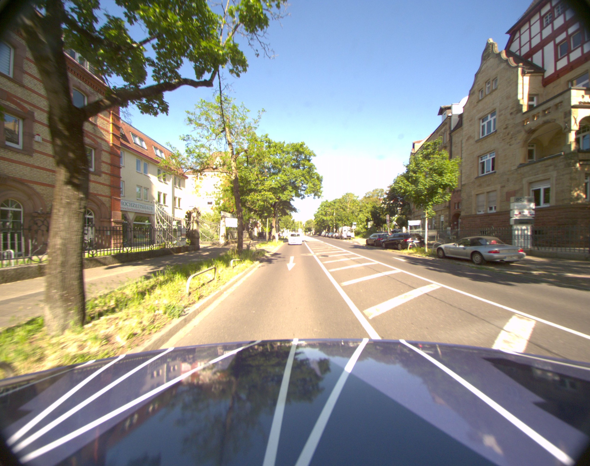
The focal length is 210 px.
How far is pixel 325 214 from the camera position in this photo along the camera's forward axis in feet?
237

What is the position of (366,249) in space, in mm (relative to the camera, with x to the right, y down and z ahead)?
(7619, 1557, 22315)

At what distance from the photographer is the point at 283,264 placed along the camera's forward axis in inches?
421

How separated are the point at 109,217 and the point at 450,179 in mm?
22531

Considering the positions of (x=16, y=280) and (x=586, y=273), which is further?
(x=586, y=273)

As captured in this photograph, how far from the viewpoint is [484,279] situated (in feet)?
27.3

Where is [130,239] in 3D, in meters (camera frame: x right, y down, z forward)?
(-7.04, 0.16, 8.79)

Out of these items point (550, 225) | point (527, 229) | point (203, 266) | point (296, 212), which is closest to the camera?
point (203, 266)

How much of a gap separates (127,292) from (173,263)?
5.32 m

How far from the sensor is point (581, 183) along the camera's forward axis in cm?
1294

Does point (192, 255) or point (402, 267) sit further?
point (192, 255)

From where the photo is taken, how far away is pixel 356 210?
2563 inches

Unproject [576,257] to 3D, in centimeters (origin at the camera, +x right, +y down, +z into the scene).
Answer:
(1502, 116, 1112)

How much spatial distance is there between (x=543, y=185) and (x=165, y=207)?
37391 millimetres

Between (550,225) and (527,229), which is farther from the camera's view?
(550,225)

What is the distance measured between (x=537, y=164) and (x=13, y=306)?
2564 cm

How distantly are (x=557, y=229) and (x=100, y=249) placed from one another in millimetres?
30010

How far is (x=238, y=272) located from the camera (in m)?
7.67

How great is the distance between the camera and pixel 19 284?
17.0 feet

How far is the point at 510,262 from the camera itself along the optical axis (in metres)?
8.73

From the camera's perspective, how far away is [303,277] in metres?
8.16

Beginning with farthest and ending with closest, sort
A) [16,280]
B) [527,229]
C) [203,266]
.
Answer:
1. [527,229]
2. [203,266]
3. [16,280]

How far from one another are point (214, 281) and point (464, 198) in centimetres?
2534
